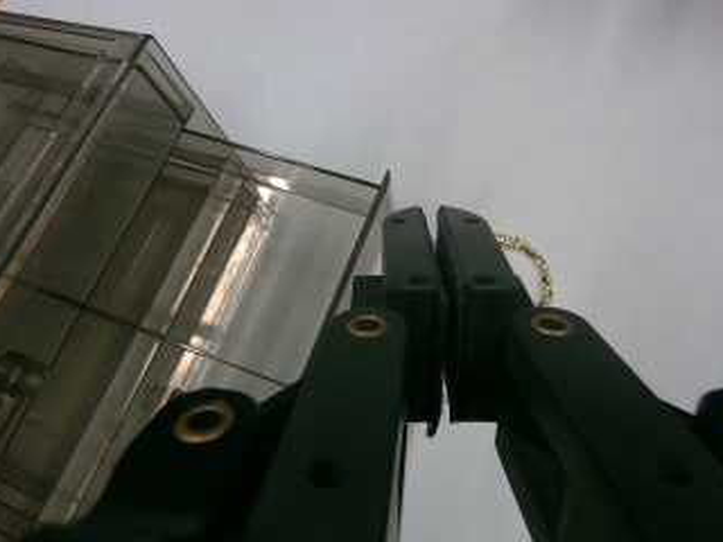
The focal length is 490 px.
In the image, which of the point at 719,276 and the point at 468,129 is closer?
the point at 719,276

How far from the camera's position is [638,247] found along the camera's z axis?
203 mm

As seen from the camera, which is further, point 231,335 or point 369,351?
point 231,335

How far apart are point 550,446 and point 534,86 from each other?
22.2 centimetres

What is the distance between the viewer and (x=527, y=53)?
0.822ft

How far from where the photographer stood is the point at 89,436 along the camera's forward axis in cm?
17.8

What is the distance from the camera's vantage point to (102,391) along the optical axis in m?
0.178

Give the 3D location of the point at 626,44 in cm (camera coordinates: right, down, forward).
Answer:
(13.6, -11.6, 24.0)

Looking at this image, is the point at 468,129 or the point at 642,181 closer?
the point at 642,181

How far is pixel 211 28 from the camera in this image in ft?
1.001

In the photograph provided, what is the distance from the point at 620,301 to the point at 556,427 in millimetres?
160

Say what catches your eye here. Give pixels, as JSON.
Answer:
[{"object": "thin gold chain", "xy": [543, 269]}]

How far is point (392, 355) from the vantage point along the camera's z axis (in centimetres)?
7.1

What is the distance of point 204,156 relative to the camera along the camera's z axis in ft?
0.642

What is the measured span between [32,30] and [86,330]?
9.8 cm

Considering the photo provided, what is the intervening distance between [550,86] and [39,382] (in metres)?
0.243

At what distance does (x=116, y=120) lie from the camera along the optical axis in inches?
5.99

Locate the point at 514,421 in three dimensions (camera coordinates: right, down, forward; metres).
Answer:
(0.025, 0.024, 0.078)
